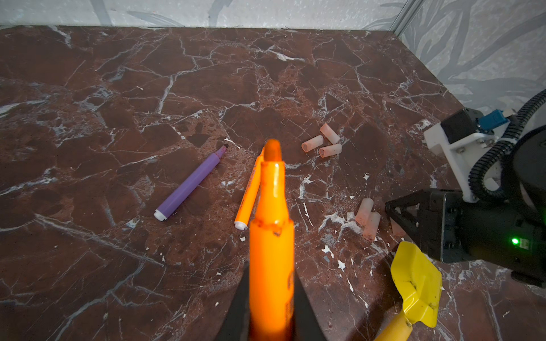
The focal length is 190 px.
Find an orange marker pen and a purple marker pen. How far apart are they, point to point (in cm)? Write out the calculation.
Orange marker pen: pixel (272, 236), depth: about 5.6 cm
Purple marker pen: pixel (189, 186), depth: about 23.3 cm
Difference in the image plane: about 10.1 cm
Depth difference = 23.3 - 5.6 = 17.7 cm
Distance = sqrt(difference in the image plane^2 + depth difference^2) = sqrt(10.1^2 + 17.7^2) = 20.4 cm
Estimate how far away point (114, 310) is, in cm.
17.8
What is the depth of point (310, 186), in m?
0.284
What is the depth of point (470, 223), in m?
0.182
